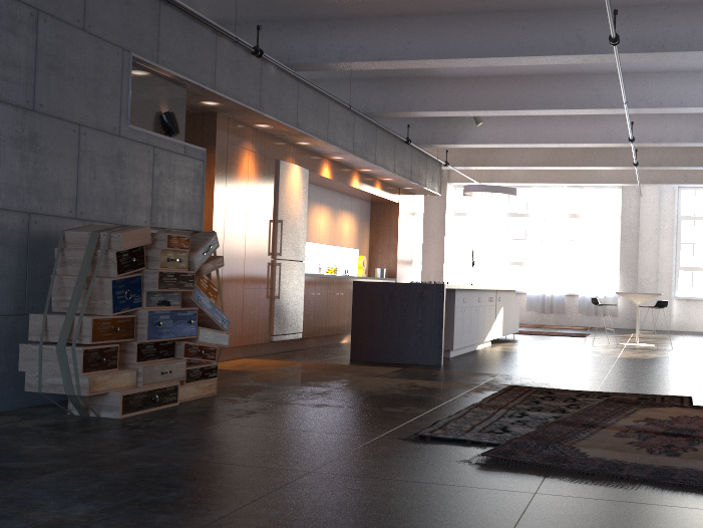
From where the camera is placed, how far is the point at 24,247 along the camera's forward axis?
20.4 ft

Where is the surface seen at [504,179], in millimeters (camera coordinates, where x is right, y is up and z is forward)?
(3691, 2041, 21193)

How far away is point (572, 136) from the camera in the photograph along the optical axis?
49.5 feet

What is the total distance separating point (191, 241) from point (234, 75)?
2.63 meters

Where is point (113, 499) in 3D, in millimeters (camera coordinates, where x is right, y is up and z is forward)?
(-982, -977, 3765)

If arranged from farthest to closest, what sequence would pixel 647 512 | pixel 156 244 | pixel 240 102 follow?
pixel 240 102
pixel 156 244
pixel 647 512

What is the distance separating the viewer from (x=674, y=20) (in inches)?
358

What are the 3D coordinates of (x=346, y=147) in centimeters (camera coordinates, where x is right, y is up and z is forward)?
(-6, 159, 1216)

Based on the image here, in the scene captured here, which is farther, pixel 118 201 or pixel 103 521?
pixel 118 201

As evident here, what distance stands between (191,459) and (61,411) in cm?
190

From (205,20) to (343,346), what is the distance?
236 inches

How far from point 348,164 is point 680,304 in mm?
12747

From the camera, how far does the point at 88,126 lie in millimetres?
6850

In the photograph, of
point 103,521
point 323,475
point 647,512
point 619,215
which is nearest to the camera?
point 103,521

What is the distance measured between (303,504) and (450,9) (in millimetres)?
7207

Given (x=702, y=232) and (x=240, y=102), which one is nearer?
(x=240, y=102)

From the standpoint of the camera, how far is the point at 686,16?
9046mm

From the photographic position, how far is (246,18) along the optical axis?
10520 millimetres

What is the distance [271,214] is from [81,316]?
5421 millimetres

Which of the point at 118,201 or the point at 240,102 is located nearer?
the point at 118,201

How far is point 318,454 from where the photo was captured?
4.83m

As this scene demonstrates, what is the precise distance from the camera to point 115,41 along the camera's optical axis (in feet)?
23.4

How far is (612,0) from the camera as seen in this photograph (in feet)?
29.8
